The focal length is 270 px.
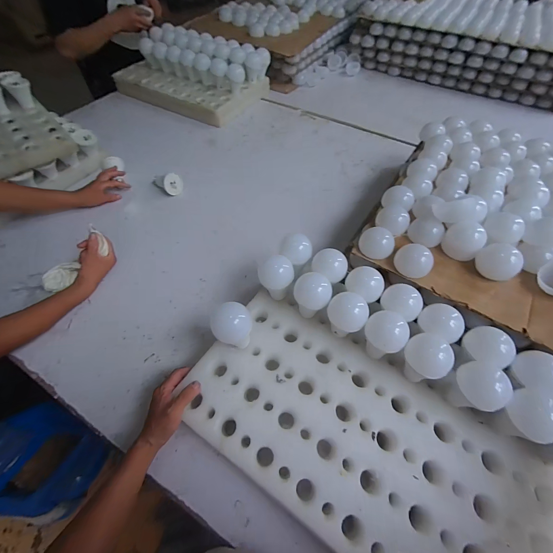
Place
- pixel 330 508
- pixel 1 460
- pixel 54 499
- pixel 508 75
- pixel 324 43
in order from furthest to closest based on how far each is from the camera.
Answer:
pixel 324 43
pixel 508 75
pixel 54 499
pixel 1 460
pixel 330 508

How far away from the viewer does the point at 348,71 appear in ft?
4.458

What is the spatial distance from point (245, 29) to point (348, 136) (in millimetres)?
771

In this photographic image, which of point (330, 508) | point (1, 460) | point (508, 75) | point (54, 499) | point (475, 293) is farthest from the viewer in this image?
point (508, 75)

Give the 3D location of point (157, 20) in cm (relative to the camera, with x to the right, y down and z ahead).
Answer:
(-54.1, -115.8, 123.9)

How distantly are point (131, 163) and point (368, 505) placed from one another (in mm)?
1023

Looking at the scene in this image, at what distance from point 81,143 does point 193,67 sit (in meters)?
0.553

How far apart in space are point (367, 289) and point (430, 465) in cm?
27.4

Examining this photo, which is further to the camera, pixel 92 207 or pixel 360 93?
pixel 360 93

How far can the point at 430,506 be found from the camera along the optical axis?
0.374m

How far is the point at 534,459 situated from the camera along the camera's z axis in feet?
1.324

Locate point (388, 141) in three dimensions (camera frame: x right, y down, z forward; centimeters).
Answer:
(42.0, -50.5, 102.5)

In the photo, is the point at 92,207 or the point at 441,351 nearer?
the point at 441,351

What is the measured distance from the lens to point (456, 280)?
502 mm

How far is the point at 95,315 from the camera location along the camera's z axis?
0.594 metres

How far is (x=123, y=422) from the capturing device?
1.595 feet

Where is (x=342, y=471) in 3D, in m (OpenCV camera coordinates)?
(0.094, 0.280, 0.392)

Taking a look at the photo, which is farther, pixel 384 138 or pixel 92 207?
pixel 384 138

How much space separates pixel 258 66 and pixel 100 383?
4.153 ft

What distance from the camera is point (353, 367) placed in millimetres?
481

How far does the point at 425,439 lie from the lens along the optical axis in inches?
16.49

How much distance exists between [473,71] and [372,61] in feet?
1.495

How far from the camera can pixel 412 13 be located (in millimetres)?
1202
